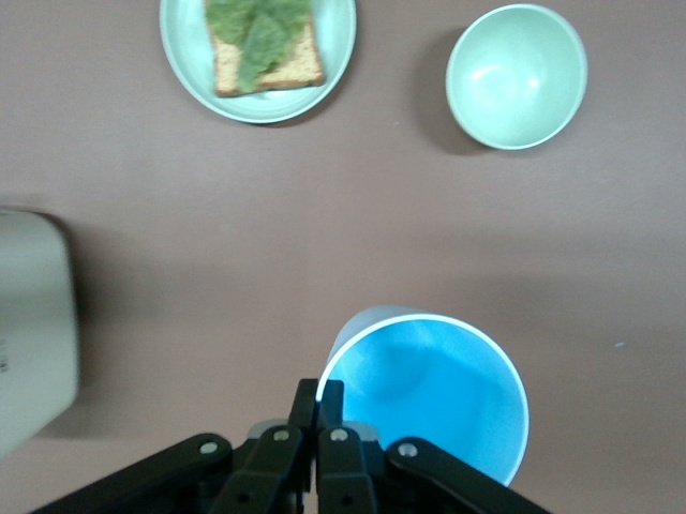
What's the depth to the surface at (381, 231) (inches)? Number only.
19.0
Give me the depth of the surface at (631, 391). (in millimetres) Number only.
516
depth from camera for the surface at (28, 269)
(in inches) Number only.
16.4
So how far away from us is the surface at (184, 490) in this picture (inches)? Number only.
4.1
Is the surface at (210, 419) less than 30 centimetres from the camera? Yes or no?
no
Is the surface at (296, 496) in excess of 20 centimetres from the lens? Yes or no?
no
